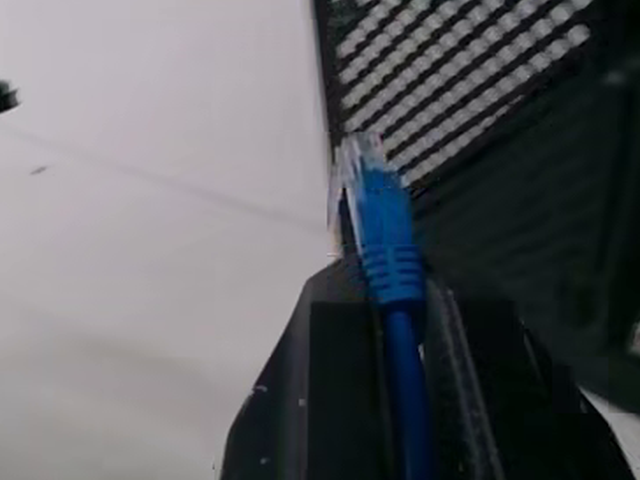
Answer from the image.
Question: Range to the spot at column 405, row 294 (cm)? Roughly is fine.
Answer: approximately 8 cm

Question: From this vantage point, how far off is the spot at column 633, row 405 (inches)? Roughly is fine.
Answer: approximately 10 in

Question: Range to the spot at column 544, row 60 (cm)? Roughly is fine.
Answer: approximately 21 cm

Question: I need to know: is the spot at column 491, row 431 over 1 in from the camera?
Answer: yes

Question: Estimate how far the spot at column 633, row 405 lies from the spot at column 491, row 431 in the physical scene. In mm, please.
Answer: approximately 231 mm

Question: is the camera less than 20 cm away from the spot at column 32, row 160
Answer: no

